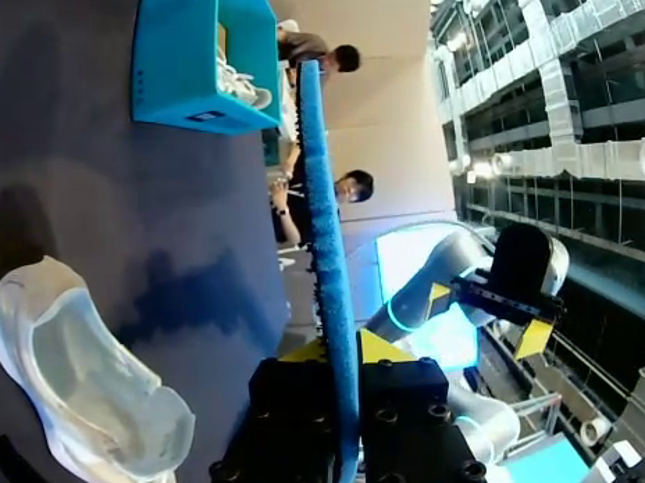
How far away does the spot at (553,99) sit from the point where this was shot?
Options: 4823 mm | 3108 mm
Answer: 3108 mm
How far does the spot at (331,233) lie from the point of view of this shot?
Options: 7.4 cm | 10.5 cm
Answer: 7.4 cm
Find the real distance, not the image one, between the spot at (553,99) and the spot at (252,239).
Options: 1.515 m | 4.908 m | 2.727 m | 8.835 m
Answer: 4.908 m
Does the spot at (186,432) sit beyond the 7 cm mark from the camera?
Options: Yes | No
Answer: Yes
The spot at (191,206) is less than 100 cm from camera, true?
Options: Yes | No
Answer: Yes
